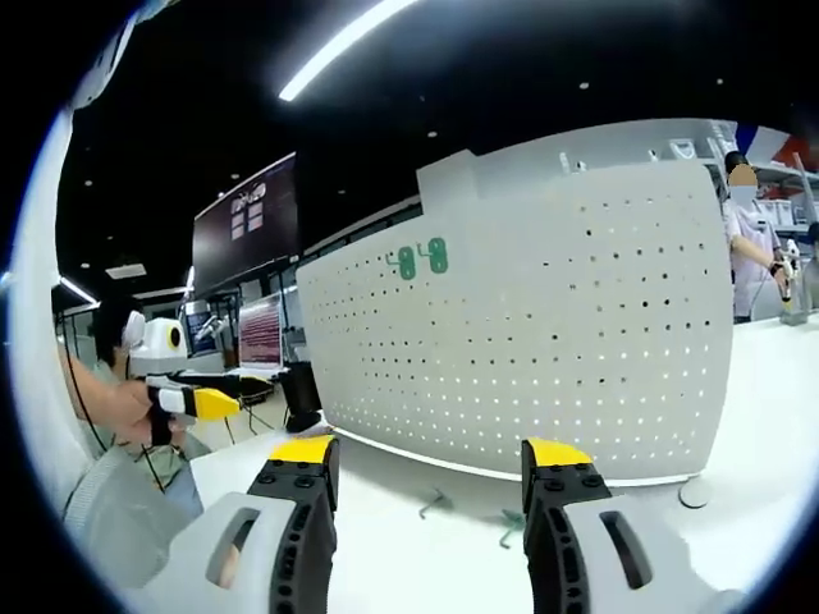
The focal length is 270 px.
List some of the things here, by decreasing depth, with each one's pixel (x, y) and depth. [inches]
1. large black screen: [254, 225]; 27.1 in
2. green plastic hook: [406, 262]; 14.4 in
3. green plastic hook: [437, 248]; 13.1 in
4. white pegboard: [591, 311]; 9.4 in

